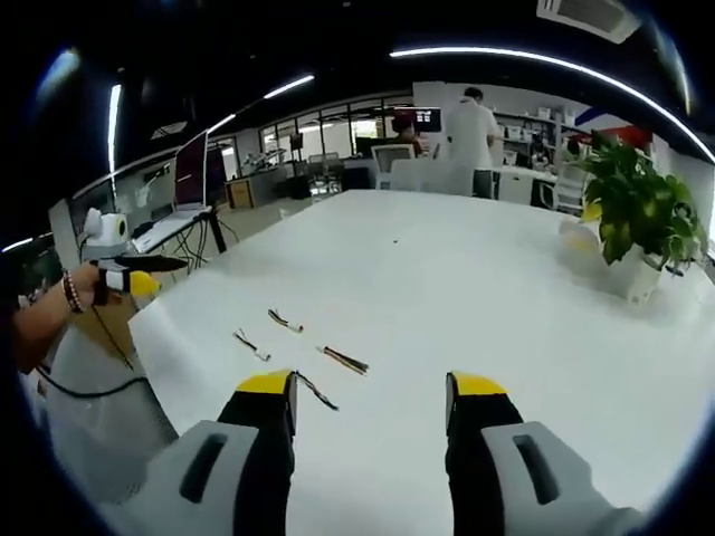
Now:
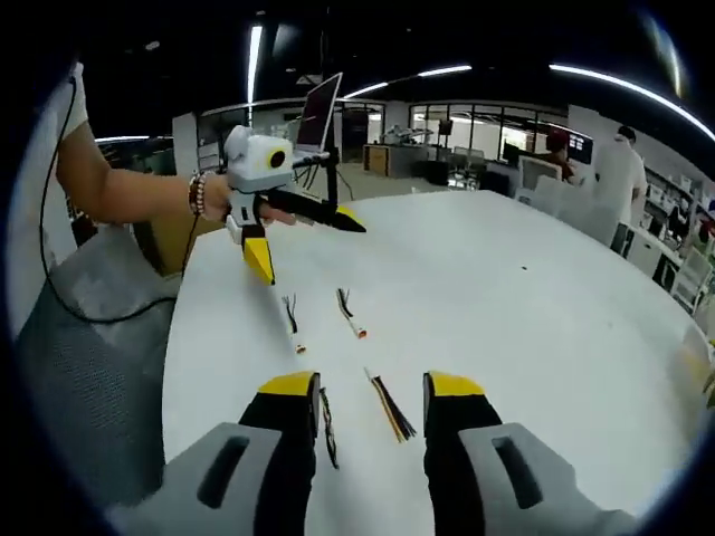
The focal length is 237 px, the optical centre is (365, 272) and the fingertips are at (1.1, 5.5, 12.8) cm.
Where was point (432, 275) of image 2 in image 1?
[330, 274]
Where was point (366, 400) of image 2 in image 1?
[328, 364]
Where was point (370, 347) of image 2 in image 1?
[312, 335]
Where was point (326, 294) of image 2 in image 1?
[262, 317]
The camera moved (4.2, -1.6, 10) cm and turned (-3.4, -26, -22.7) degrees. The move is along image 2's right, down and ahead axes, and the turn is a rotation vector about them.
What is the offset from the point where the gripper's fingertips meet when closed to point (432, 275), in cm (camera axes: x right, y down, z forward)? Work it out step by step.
Same point in image 1: (330, 274)
Lens distortion: too large to triangulate
Depth ≈ 36.3 cm
Right of the camera ≈ 10.6 cm
Down from the camera ≈ 0.5 cm
Offset = (right, down, depth) - fingertips = (10.6, 0.5, 36.3) - (1.1, 5.5, 12.8) = (9.5, -5.0, 23.5) cm
Between the fingers? no
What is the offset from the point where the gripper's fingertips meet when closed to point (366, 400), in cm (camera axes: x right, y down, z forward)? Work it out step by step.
Same point in image 1: (328, 364)
Lens distortion: too large to triangulate
Depth ≈ 19.0 cm
Right of the camera ≈ 0.1 cm
Down from the camera ≈ 11.5 cm
Offset = (right, down, depth) - fingertips = (0.1, 11.5, 19.0) - (1.1, 5.5, 12.8) = (-1.0, 6.0, 6.2) cm
Between the fingers? no
